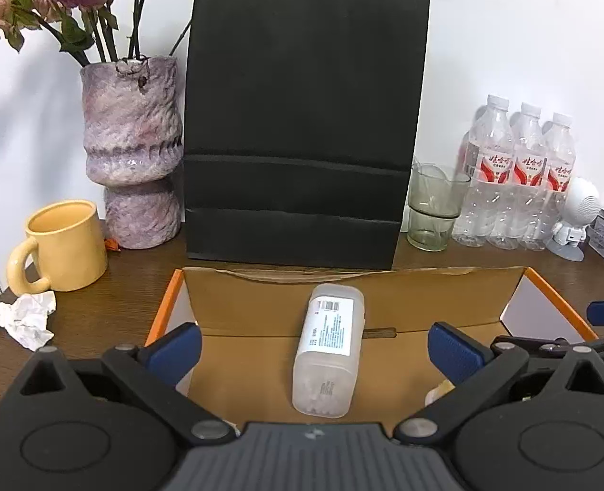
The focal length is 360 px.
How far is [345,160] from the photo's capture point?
37.2cm

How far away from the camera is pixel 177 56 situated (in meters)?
0.40

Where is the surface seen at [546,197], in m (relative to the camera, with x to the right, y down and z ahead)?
(0.375, -0.073, 0.449)

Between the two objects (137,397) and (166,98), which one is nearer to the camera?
(137,397)

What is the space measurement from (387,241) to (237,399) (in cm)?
25.3

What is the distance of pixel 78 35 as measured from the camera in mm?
290

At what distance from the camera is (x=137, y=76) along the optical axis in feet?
1.06

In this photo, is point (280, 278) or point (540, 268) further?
point (540, 268)

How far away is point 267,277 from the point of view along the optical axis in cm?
28.2

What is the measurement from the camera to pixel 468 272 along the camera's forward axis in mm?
296

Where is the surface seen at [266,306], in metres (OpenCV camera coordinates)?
(-0.030, 0.051, 0.294)

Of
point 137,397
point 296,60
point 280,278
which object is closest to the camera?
point 137,397

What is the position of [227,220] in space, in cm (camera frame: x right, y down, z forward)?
(-8.5, -2.8, 40.3)

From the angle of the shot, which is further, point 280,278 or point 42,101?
point 42,101

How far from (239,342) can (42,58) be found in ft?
1.77

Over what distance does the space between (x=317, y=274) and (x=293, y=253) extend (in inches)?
5.37

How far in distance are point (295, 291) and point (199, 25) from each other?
0.28 metres

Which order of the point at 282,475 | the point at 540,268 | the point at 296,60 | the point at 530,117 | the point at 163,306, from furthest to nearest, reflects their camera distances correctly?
1. the point at 540,268
2. the point at 530,117
3. the point at 296,60
4. the point at 163,306
5. the point at 282,475

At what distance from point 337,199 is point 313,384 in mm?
226

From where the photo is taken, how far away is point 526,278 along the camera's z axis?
0.982 feet

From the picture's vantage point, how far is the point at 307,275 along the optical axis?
11.28 inches

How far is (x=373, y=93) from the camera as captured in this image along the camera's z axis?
1.105ft

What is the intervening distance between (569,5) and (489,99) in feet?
0.83
